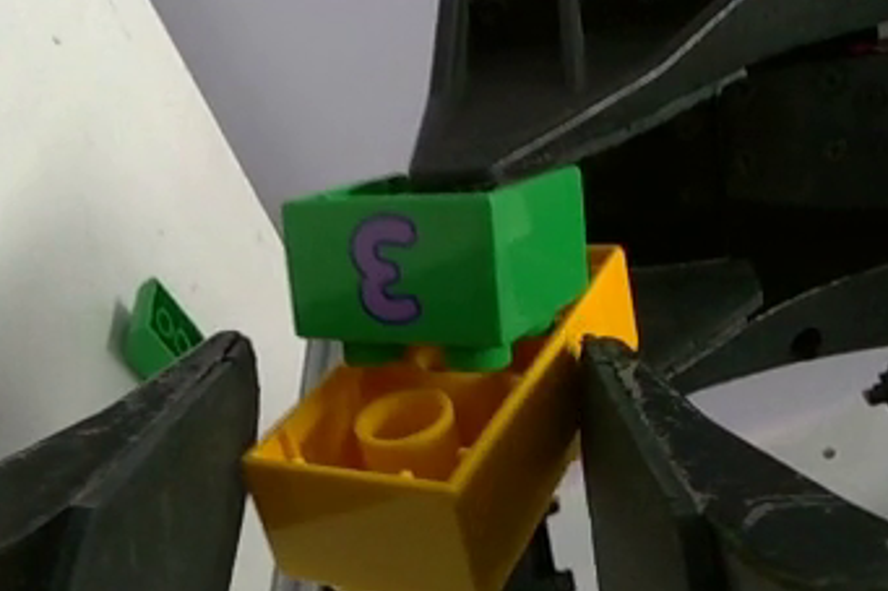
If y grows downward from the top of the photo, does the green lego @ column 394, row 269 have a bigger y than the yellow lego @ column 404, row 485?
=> no
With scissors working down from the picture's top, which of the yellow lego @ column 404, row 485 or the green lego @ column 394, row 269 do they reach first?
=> the green lego
